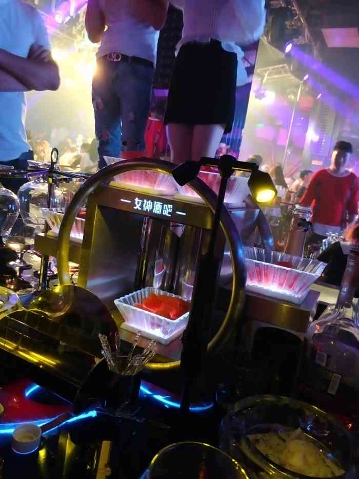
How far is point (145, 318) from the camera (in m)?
0.891
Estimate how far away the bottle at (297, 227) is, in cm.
152.3
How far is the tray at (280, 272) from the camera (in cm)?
80.1
